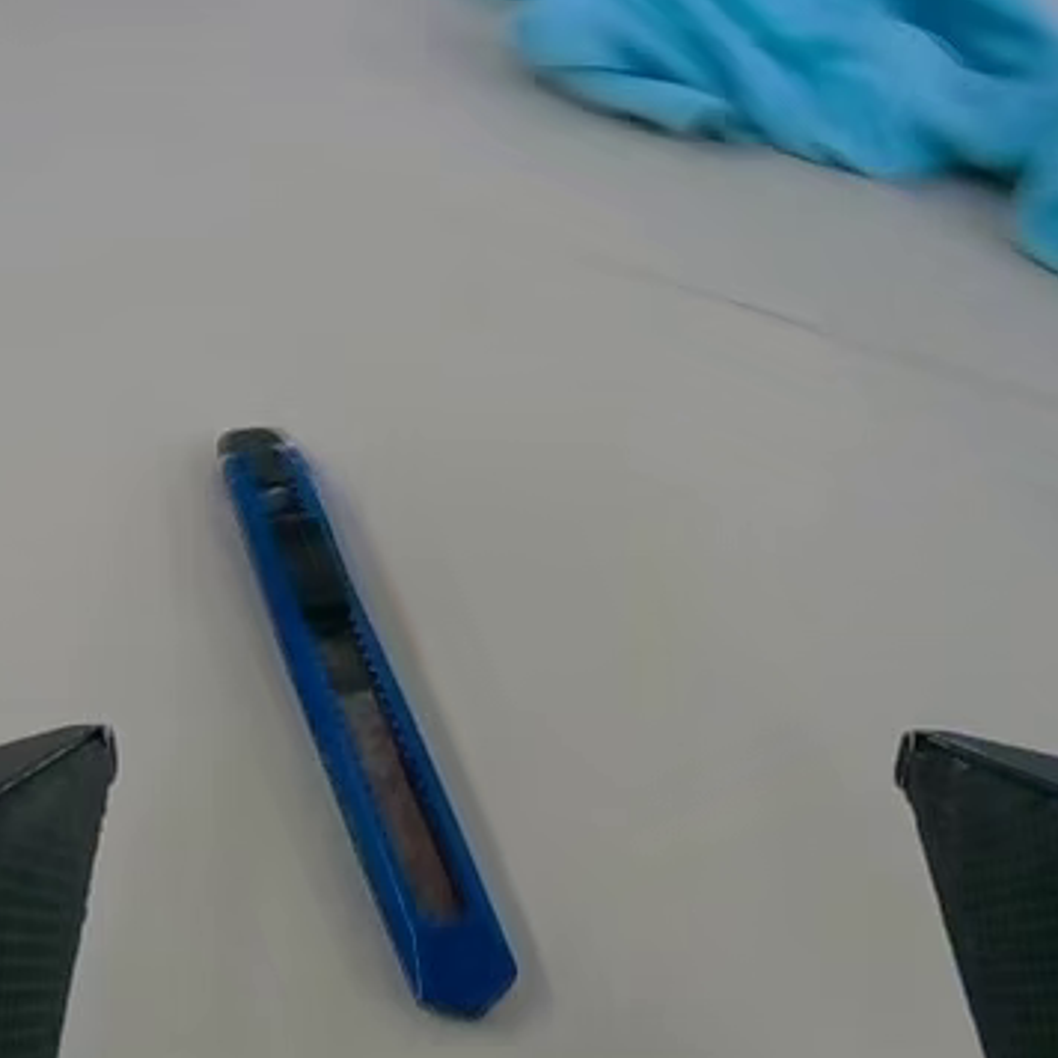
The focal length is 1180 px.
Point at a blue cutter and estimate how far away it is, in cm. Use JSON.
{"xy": [435, 910], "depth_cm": 15.9}
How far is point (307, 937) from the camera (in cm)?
15.9
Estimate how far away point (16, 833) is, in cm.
8.0
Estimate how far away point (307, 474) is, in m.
0.22
